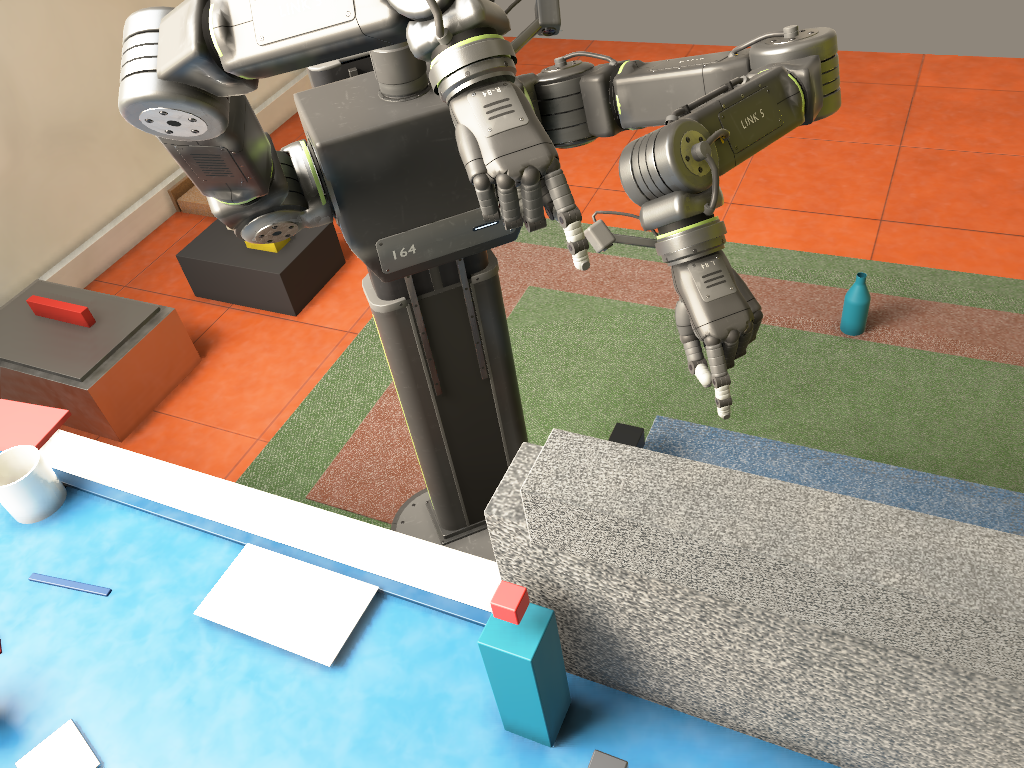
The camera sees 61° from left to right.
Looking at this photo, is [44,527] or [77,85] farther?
[77,85]

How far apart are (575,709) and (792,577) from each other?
0.401m

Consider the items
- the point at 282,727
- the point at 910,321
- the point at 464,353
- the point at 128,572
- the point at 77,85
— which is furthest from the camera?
the point at 77,85

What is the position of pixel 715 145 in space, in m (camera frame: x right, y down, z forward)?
(0.187, -0.219, 0.794)

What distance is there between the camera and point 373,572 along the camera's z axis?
1.177 metres

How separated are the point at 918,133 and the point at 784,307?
3.896ft

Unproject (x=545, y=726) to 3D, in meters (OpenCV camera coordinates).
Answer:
(0.036, 0.368, 0.926)

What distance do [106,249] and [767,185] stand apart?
2484 millimetres

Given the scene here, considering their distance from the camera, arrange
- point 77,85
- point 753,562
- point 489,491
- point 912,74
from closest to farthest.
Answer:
1. point 753,562
2. point 489,491
3. point 77,85
4. point 912,74

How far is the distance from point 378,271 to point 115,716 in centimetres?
64.8

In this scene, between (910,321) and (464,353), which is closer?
(464,353)

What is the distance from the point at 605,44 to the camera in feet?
13.795

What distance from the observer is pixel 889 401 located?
2.253 m

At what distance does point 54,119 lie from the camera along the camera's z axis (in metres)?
3.036

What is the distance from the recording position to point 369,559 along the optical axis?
1.194 meters

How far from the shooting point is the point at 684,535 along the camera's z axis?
71.1cm

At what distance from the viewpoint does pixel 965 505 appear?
1362mm

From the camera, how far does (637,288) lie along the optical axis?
275.0 cm

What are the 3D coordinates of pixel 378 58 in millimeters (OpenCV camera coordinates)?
(-160, -391, 1035)

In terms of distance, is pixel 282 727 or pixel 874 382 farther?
pixel 874 382

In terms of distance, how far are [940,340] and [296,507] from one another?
6.243 ft

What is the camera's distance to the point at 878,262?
8.822ft

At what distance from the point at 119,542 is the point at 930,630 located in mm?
1085
